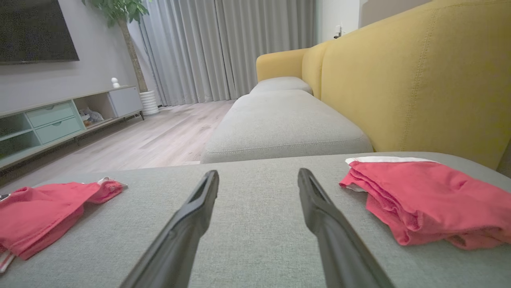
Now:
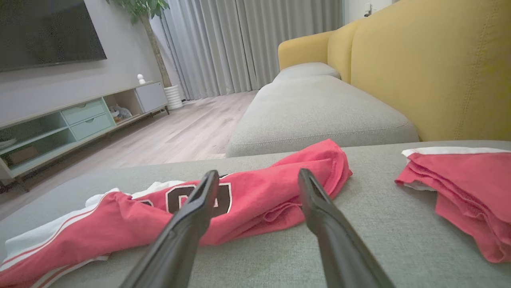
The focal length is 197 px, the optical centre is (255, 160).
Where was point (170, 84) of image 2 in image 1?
[146, 89]
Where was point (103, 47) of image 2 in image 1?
[75, 48]
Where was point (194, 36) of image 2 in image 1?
[173, 43]
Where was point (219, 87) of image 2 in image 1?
[198, 94]
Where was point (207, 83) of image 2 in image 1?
[185, 90]
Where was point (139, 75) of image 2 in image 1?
[113, 78]
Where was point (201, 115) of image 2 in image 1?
[177, 122]
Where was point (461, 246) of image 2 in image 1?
[382, 234]
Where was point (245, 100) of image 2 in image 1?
[223, 109]
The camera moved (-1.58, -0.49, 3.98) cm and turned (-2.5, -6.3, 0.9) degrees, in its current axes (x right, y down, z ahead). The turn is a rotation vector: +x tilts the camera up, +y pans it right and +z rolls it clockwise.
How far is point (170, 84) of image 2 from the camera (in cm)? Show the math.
Same point in image 1: (146, 89)
Lens distortion: small
With the camera's turn undone = (146, 89) rotated by (2.5, 6.3, -0.9) degrees = (170, 85)
Shift in y = 85 - 84 = 1 px, too small to triangulate
Estimated depth ≈ 316.2 cm
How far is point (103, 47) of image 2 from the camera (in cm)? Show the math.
Same point in image 1: (75, 48)
Lens distortion: too large to triangulate
Estimated depth ≈ 227.7 cm
